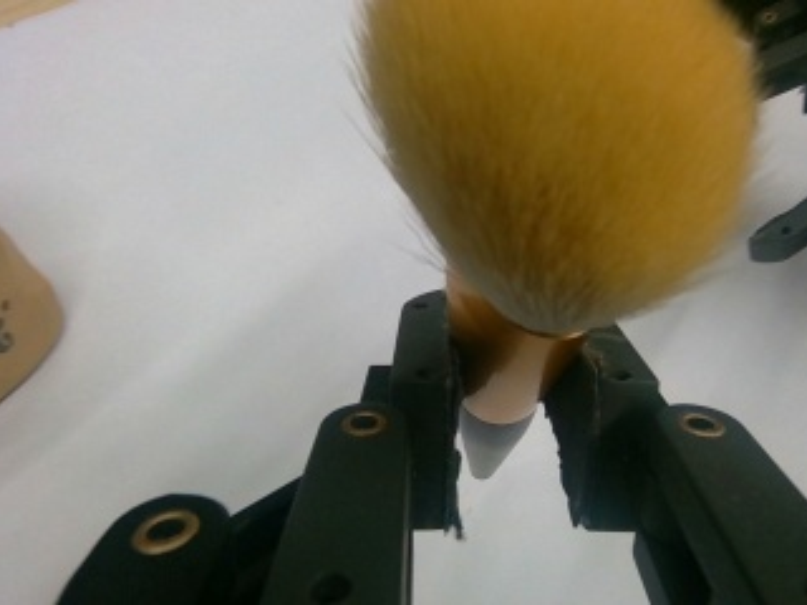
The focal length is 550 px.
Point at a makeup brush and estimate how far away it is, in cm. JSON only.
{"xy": [563, 107], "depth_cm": 5.5}
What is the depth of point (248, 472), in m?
0.206
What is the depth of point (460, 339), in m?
0.090
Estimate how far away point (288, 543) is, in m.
0.053
